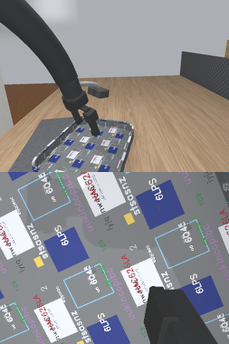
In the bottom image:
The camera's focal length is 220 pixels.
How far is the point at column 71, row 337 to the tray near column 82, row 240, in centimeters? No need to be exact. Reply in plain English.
That's roughly 9 centimetres.
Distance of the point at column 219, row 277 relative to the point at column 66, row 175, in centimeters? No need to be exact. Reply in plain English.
That's roughly 15 centimetres.
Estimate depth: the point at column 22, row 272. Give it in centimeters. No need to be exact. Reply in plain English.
Roughly 18 centimetres from the viewpoint.
